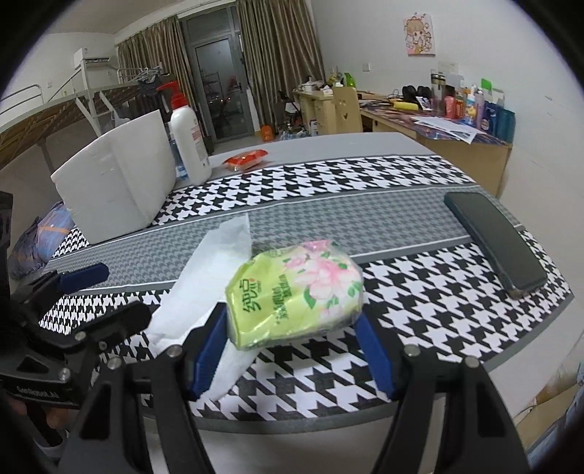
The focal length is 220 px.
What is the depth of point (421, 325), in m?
0.13
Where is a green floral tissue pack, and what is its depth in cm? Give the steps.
Location: (305, 290)
Endpoints: (228, 307), (362, 277)
Span in pixels = sqrt((362 - 228)^2 + (307 - 277)^2) = 137 px
True span: about 7.0 cm
Distance = focal length * true span / span in pixels = 220 * 7.0 / 137 = 11.2 cm
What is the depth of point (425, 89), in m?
0.82
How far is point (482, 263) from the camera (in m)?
0.16
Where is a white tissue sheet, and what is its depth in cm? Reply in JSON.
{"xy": [226, 247], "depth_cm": 20.0}
